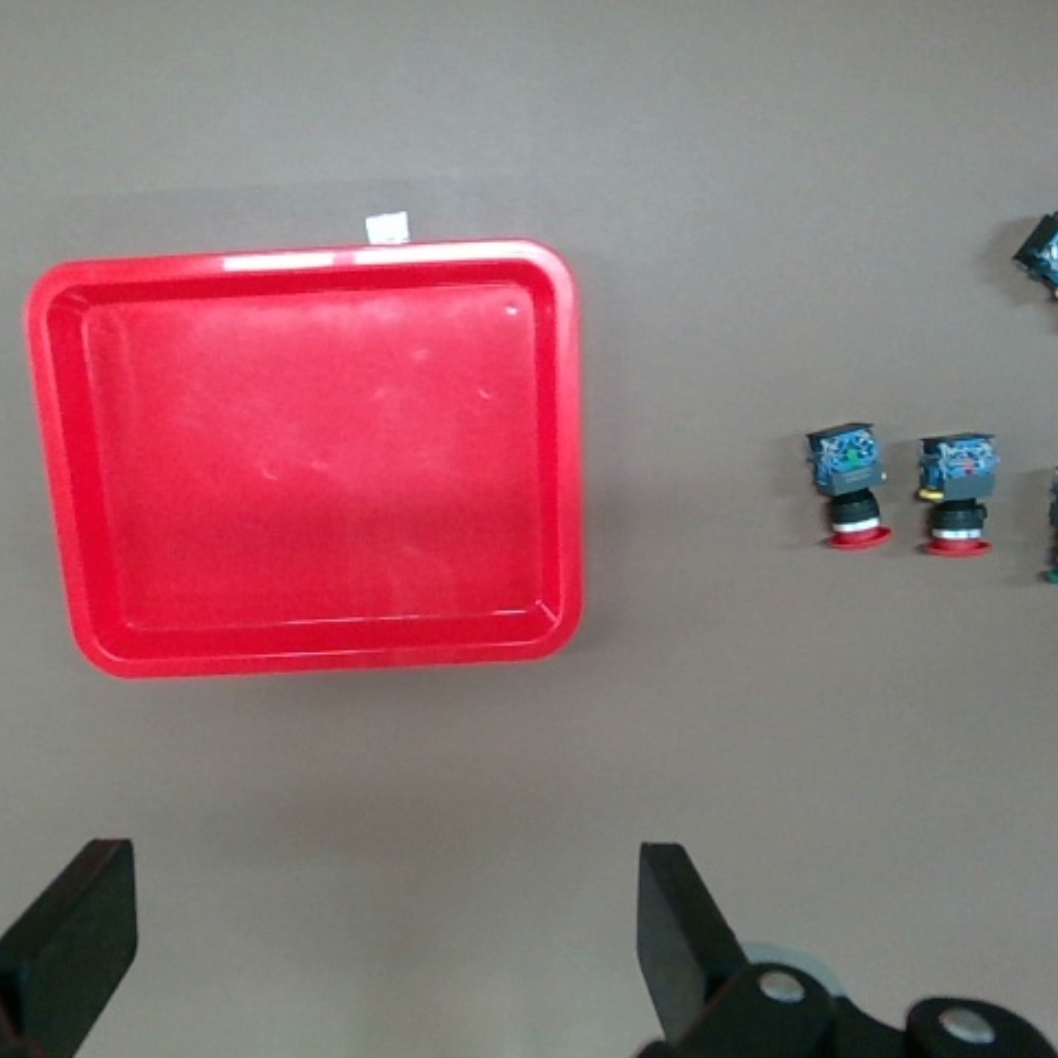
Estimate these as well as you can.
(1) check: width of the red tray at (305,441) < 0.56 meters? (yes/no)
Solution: yes
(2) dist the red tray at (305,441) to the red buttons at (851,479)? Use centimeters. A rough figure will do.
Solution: about 35 centimeters
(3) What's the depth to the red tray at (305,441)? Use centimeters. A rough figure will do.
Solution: about 55 centimeters
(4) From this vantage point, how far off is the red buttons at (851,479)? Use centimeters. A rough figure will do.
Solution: about 54 centimeters
